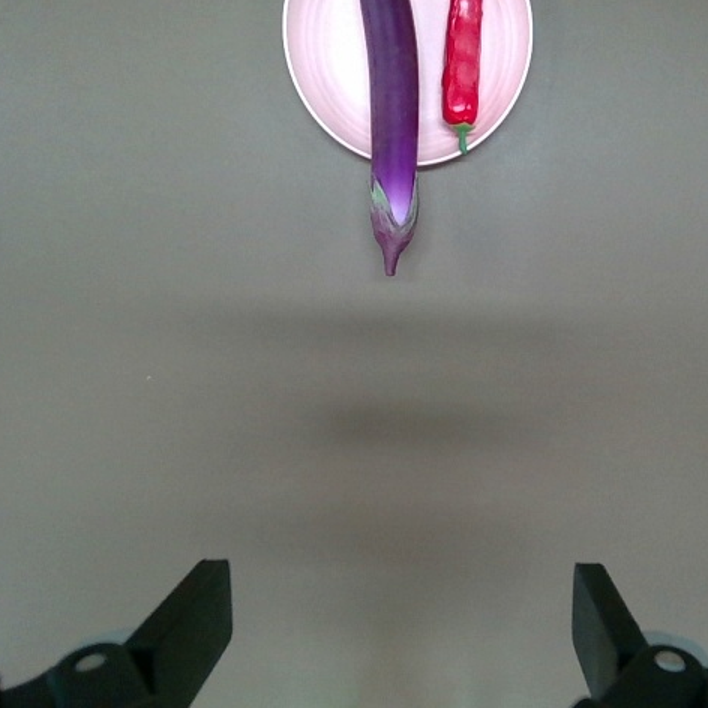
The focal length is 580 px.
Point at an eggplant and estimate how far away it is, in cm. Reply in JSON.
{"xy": [387, 26], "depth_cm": 43.8}
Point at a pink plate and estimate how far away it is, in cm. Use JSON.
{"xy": [324, 47], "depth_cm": 47.3}
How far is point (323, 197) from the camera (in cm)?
50.7
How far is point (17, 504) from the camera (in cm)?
56.9
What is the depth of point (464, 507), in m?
0.581
